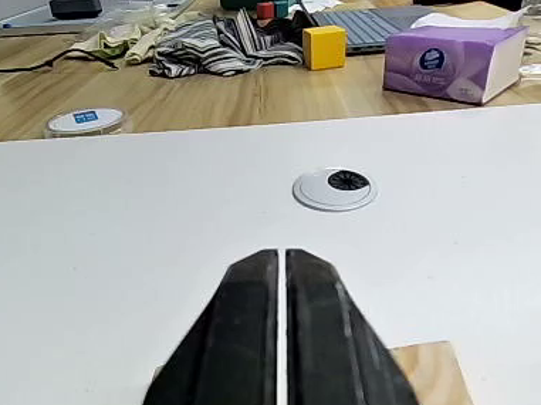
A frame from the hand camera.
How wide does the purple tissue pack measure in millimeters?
72

